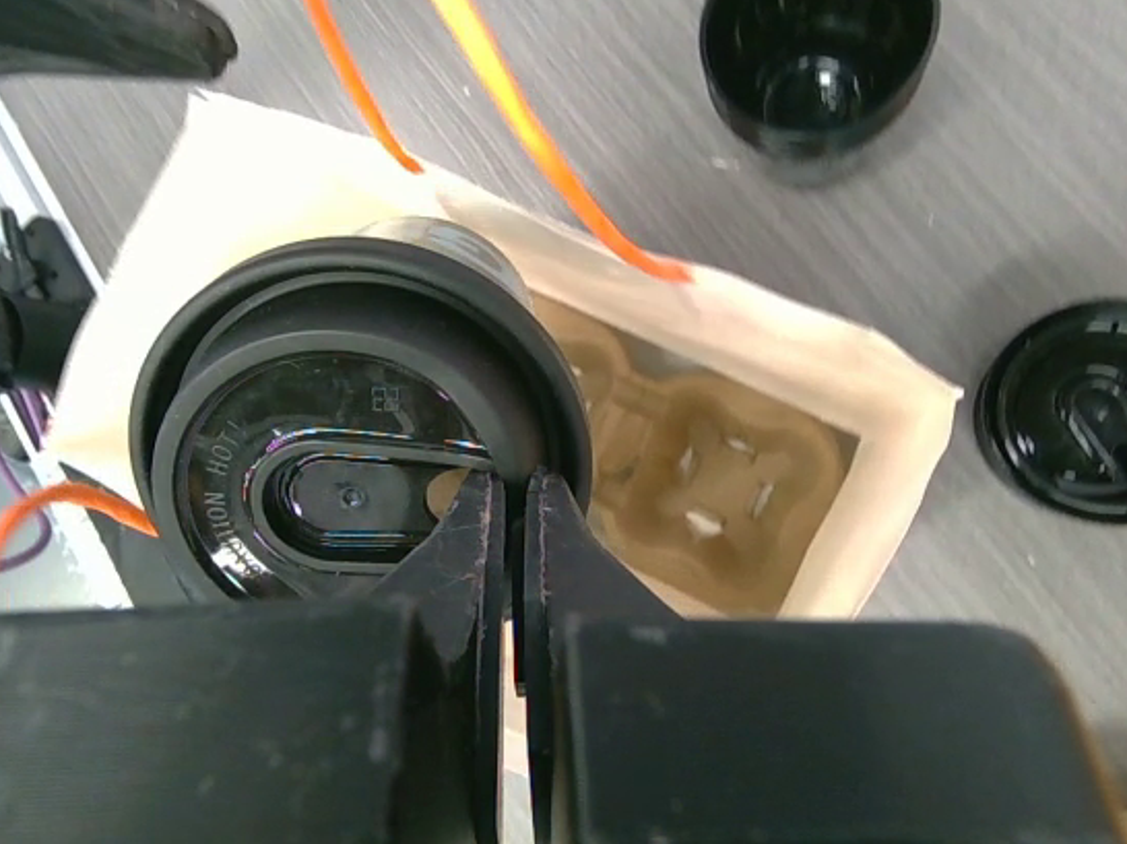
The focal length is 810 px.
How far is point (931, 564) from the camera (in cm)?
40.4
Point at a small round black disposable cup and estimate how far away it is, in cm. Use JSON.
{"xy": [820, 17], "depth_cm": 36.6}
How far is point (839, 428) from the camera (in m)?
0.394
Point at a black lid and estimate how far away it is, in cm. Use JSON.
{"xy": [1086, 401], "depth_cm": 33.2}
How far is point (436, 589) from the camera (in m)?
0.087
